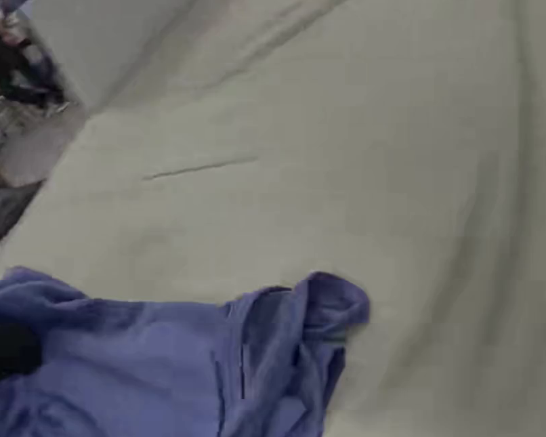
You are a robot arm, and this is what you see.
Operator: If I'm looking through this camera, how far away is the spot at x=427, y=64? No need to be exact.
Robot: 0.46 meters
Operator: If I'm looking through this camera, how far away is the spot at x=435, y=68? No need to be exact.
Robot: 0.45 meters
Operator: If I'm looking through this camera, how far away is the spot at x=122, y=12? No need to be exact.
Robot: 0.83 meters
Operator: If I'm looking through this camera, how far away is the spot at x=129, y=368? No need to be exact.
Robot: 0.31 meters
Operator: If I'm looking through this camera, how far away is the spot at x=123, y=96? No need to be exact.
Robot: 0.84 meters
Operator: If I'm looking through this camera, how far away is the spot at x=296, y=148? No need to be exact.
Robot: 0.44 meters
